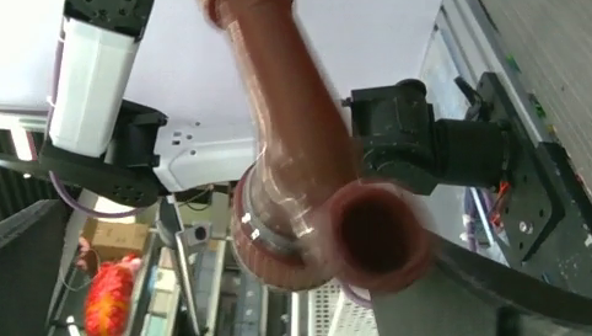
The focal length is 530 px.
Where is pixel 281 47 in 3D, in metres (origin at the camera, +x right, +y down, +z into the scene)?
(-0.004, -0.028, 0.125)

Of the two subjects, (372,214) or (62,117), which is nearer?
(372,214)

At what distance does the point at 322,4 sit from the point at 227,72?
0.597 ft

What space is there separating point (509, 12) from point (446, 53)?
0.546 feet

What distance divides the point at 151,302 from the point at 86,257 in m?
0.631

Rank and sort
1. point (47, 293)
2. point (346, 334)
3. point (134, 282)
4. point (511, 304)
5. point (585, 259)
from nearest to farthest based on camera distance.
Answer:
point (511, 304), point (47, 293), point (585, 259), point (346, 334), point (134, 282)

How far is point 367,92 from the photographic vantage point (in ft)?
1.635

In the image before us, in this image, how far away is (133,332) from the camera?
155.97 inches

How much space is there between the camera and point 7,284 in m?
0.103

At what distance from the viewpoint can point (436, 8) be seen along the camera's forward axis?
2.501ft

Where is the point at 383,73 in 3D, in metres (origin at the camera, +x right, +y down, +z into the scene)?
(0.131, -0.145, 0.835)

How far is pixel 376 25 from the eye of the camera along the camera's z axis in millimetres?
778

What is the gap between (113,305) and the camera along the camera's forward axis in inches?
156.26

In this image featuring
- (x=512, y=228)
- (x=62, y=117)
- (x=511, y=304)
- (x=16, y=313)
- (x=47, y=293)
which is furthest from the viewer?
(x=512, y=228)

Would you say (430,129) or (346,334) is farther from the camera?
(346,334)

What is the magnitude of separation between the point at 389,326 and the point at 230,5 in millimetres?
87

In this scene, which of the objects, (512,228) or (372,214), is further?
(512,228)

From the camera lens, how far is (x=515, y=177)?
1.621 ft

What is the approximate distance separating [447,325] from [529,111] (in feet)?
1.484

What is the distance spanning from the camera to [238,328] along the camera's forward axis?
403.9 centimetres

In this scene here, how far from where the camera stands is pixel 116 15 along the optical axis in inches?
13.50

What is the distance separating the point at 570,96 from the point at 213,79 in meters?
0.537

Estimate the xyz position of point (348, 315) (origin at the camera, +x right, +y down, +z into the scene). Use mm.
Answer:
(72, 213, 794)
